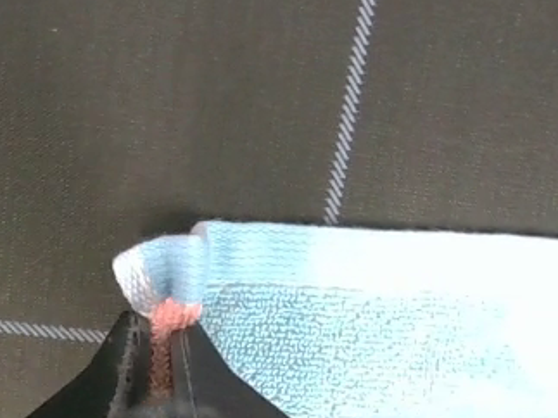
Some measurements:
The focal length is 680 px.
measured depth of the towel at (450, 327) - 0.16 meters
the point at (223, 417) depth (from camera) - 0.09 meters
the point at (536, 232) distance from viewpoint - 0.16 meters
range to the point at (87, 408) - 0.09 meters
the point at (82, 415) depth (from camera) - 0.09 meters
depth to the point at (94, 78) - 0.14 meters
the point at (287, 137) z-depth - 0.15 meters
sensor-to-point at (164, 145) distance - 0.15 meters
